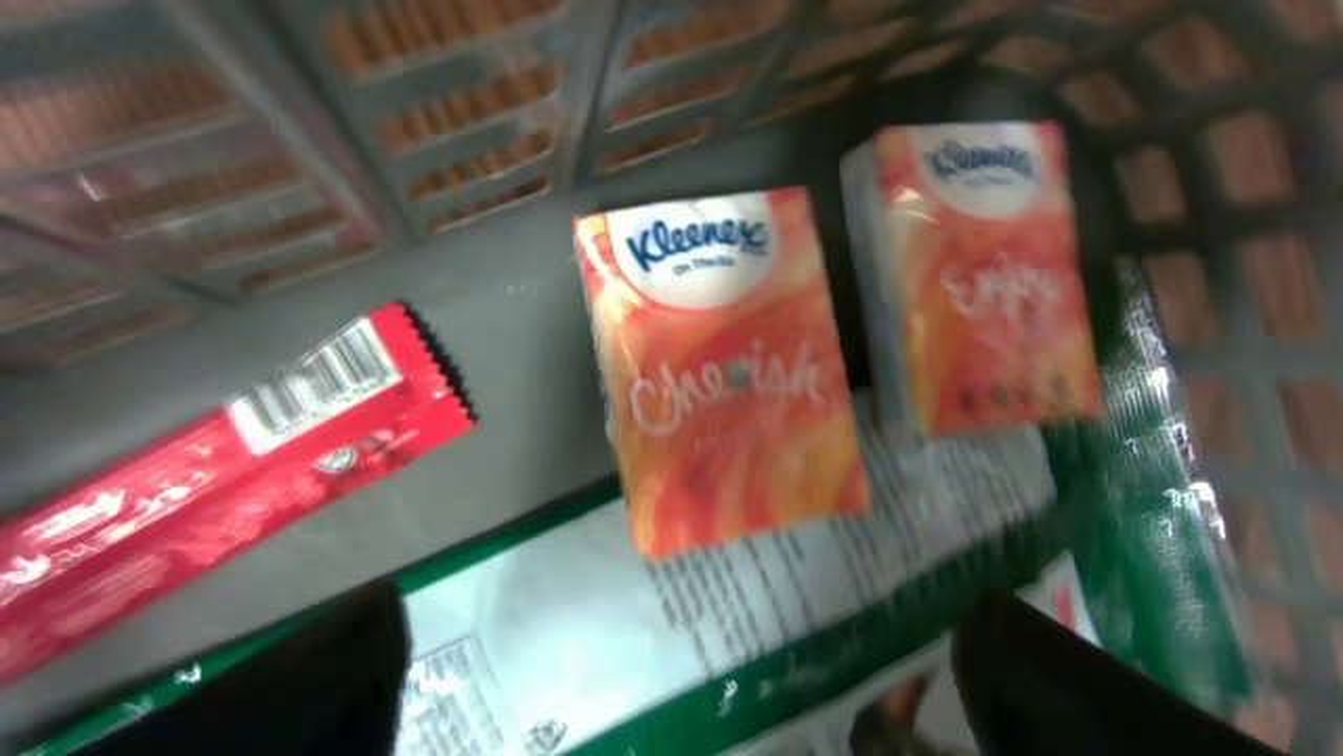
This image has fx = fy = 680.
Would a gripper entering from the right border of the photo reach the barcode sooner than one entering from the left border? no
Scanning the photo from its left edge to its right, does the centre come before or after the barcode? after
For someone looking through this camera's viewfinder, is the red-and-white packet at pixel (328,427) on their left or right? left
